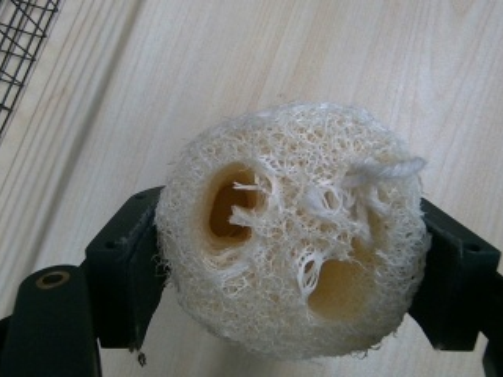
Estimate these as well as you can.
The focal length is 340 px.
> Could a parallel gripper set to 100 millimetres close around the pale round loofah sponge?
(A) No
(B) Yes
(B)
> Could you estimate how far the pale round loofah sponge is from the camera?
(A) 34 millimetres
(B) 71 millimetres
(B)
